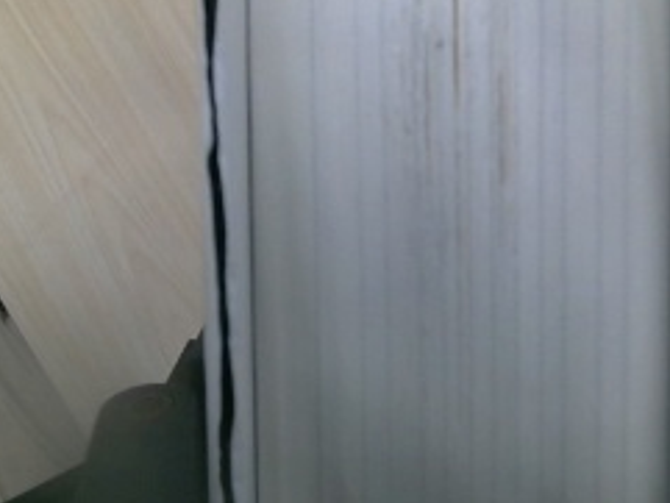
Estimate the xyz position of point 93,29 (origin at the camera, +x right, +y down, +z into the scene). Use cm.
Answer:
(-11.9, -11.0, 30.3)

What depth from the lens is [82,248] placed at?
0.305 m

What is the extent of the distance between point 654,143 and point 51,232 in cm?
30.3

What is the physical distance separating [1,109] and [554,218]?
0.320 metres

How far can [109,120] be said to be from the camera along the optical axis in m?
0.303

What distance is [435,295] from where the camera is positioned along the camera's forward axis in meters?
0.061

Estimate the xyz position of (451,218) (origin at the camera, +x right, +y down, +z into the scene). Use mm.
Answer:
(12, -3, 60)

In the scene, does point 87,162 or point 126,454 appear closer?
point 126,454

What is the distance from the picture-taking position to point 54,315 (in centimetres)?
30.7

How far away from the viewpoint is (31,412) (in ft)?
1.201

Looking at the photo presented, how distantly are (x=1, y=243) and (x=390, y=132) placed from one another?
0.998ft

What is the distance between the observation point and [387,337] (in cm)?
6.1

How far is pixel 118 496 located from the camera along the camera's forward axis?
61 millimetres

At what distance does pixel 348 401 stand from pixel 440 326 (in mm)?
12

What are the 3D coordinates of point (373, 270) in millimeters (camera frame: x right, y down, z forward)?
(4, 2, 61)

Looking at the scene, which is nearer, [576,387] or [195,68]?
[576,387]

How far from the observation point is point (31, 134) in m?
0.307

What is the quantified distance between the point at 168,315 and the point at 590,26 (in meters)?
0.273

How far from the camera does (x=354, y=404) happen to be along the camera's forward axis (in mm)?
62

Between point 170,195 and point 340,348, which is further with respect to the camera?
point 170,195

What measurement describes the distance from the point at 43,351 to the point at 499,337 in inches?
11.83
